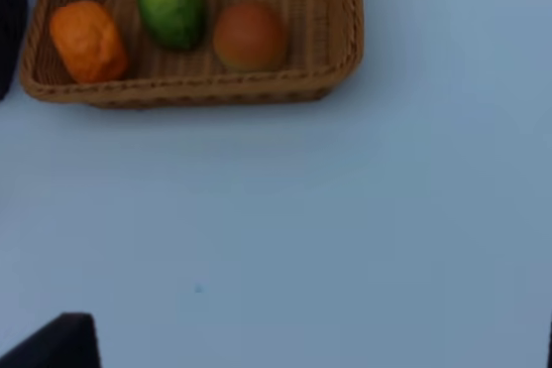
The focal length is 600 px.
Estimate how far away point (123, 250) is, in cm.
50.2
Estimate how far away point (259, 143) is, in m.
0.539
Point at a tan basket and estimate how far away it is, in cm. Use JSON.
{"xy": [184, 92], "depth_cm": 49.3}
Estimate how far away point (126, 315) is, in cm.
47.5
